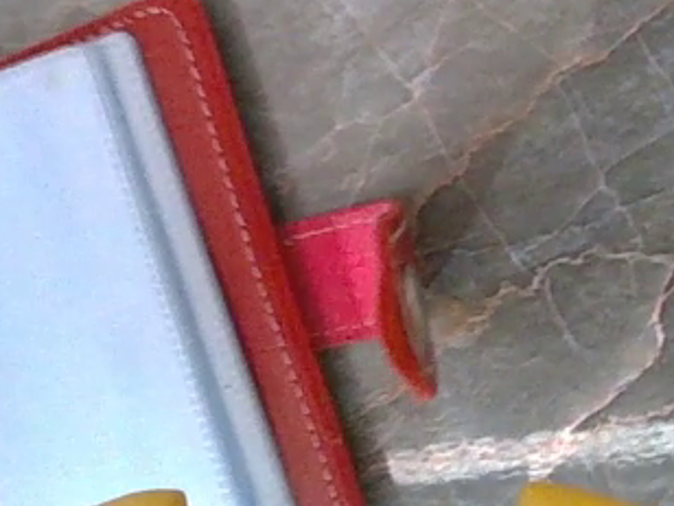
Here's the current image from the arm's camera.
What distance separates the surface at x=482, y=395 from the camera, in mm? Approximately 136 mm.
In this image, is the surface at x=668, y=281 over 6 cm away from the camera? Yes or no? Yes.
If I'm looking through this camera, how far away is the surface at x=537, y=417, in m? Approximately 0.133 m.
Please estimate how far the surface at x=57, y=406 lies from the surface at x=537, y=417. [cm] Approximately 8.2 cm.
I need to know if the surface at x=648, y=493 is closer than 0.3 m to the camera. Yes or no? Yes.
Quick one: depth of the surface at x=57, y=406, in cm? Approximately 15.3 cm.
